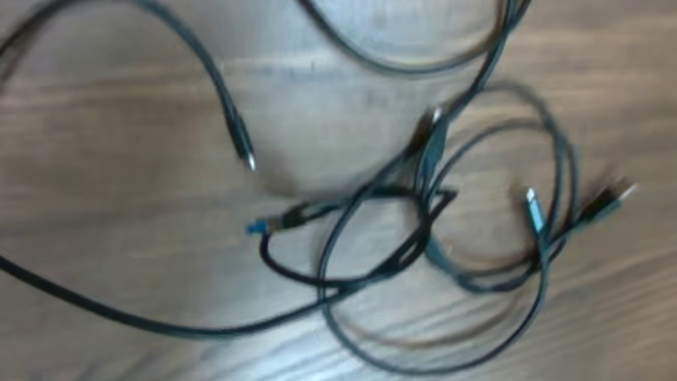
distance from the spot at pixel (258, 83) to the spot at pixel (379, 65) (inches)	2.7
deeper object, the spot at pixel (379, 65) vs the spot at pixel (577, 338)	spot at pixel (577, 338)
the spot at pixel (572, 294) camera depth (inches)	15.6
